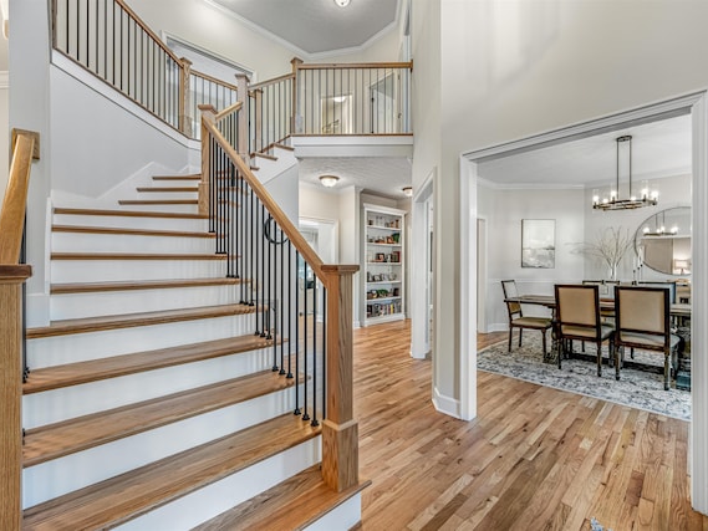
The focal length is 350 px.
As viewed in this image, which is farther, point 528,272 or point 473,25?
point 528,272

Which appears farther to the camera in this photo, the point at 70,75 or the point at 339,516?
the point at 70,75

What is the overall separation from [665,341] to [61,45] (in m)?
6.86

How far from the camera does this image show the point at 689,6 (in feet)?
5.52

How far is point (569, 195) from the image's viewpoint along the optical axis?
6.18m

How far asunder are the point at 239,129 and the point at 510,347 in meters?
4.37

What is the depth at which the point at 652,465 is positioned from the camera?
2054 mm

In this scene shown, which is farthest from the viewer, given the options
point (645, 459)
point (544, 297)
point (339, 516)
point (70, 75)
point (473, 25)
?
point (544, 297)

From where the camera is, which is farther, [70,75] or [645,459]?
[70,75]

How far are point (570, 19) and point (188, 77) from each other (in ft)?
13.7

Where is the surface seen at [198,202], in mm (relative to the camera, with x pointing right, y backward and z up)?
(-1430, -3233, 586)

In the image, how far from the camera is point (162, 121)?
4076mm

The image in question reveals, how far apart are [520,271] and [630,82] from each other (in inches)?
191

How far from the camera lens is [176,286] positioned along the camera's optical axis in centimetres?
227

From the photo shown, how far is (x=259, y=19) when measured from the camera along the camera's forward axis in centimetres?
575

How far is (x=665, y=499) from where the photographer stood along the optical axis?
176cm

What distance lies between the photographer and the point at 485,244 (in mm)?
6111

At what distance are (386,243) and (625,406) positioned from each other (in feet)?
15.6

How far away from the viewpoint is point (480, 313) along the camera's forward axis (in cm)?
608

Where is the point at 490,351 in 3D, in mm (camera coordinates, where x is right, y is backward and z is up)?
(1885, -4694, -1178)

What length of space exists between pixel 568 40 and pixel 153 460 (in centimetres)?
319

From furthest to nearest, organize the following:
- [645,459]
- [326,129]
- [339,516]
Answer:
[326,129], [645,459], [339,516]

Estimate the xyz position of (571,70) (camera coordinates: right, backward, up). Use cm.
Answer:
(136, -211, 121)
